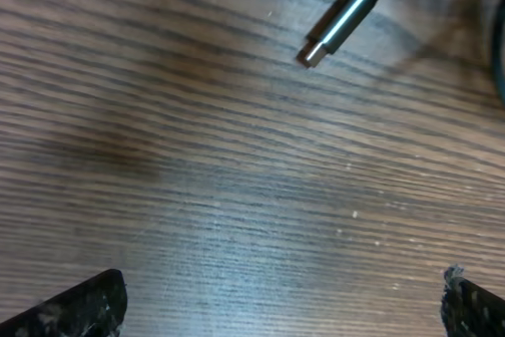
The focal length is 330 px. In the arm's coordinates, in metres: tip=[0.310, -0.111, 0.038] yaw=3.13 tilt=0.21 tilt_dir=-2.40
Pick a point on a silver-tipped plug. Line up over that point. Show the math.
Silver-tipped plug: pixel (346, 14)
Going straight down, the gripper lands at: (269, 221)
Error right in the image ≈ 0.025 m
Error up in the image ≈ 0.078 m
Image right, in the arm's axes = (cos(yaw), sin(yaw)) = (cos(3.13), sin(3.13)) = (-1.000, 0.012)
Image up, in the arm's axes = (-sin(yaw), cos(yaw)) = (-0.012, -1.000)
Move = error right * image right + error up * image up = 0.025 * (-1.000, 0.012) + 0.078 * (-0.012, -1.000) = (-0.026, -0.078) m
New position = tip + move = (0.310, -0.111) + (-0.026, -0.078) = (0.284, -0.189) m
Length of the move = sqrt((-0.026)^2 + (-0.078)^2) = 0.082 m
Lined up before the move (within 0.02 m)? 0.082 >= 0.02, so no
